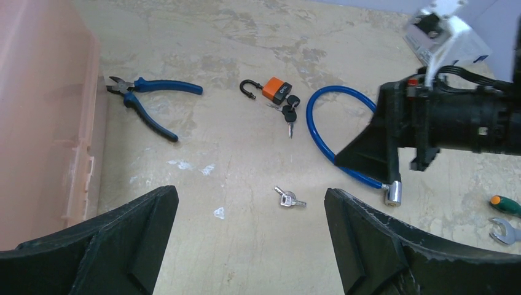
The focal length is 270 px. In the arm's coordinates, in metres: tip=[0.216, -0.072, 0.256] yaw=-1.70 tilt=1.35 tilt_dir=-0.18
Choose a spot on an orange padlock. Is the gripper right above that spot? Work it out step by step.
Orange padlock: at (277, 88)
Going straight down, the gripper lands at: (219, 252)
Offset right in the picture ~ 0.081 m
Offset up in the picture ~ 0.281 m
Picture right, in the arm's axes = (cos(yaw), sin(yaw)) = (cos(-1.70), sin(-1.70)) = (-0.129, -0.992)
Picture up, in the arm's axes = (-sin(yaw), cos(yaw)) = (0.992, -0.129)
Move = offset right * picture right + offset up * picture up = 0.081 * (-0.129, -0.992) + 0.281 * (0.992, -0.129) = (0.268, -0.117) m
Goal = tip + move = (0.216, -0.072) + (0.268, -0.117) = (0.484, -0.189) m
Distance to move = sqrt(0.268**2 + (-0.117)**2) = 0.292 m
Lined up (within 0.02 m)? 0.292 >= 0.02, so no
